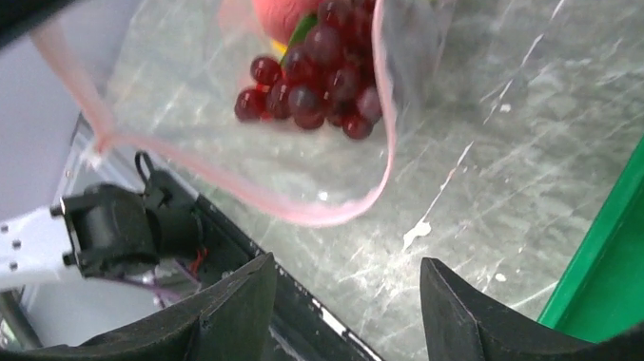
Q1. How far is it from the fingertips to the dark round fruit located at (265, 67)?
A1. 159 mm

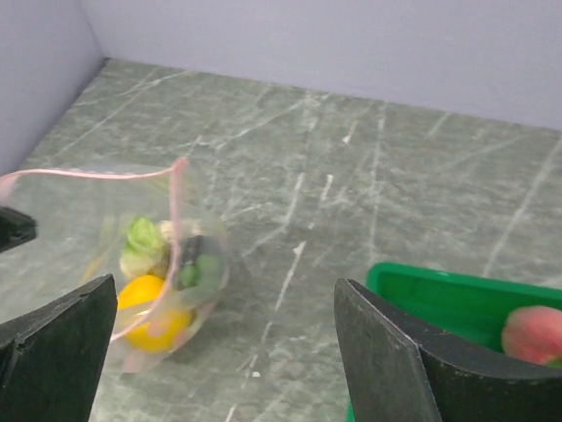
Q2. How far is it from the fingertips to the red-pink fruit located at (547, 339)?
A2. 360 mm

